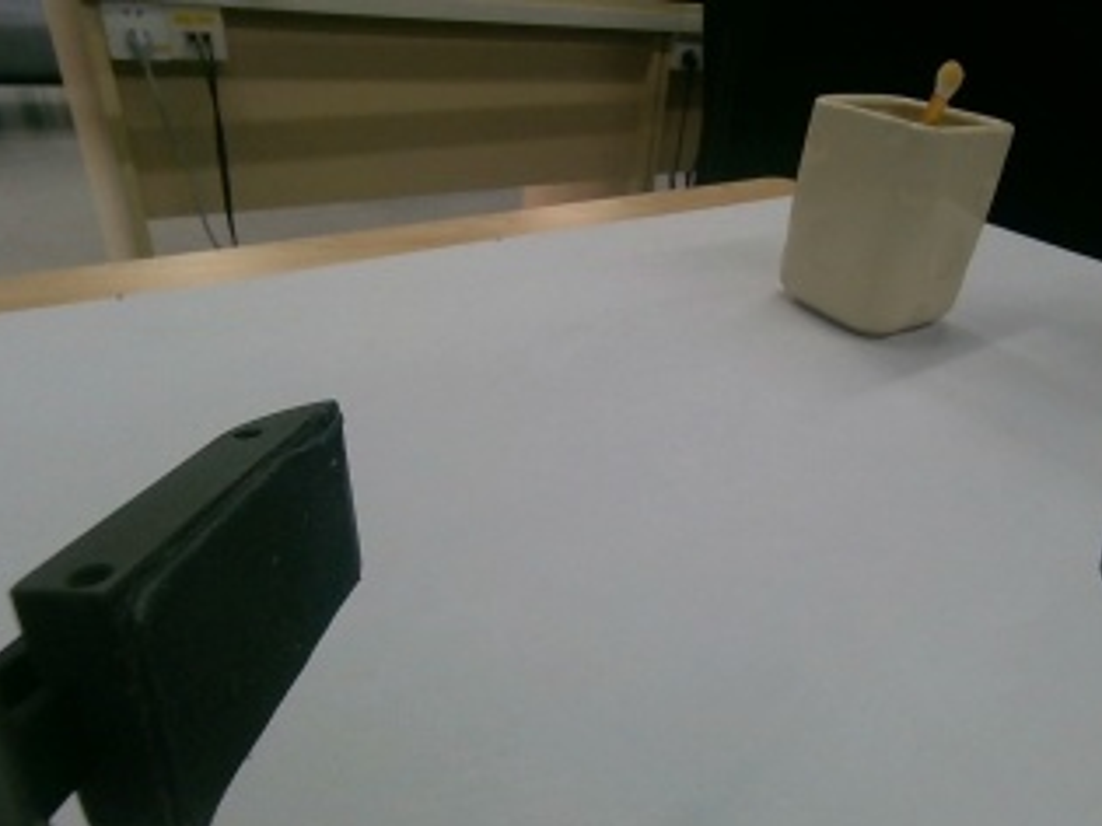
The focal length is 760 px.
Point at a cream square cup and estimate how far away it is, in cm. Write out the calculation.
Location: (900, 176)
Edges: (796, 195), (977, 236)
Size in pixels = √((977 − 796)² + (236 − 195)²) = 186 px
True size ≈ 9.6 cm
Depth = focal length × true size ÷ size in pixels = 760 × 9.6 ÷ 186 = 39.2 cm
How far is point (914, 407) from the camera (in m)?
0.347
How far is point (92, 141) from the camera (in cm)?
147.2
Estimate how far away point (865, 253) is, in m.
0.383
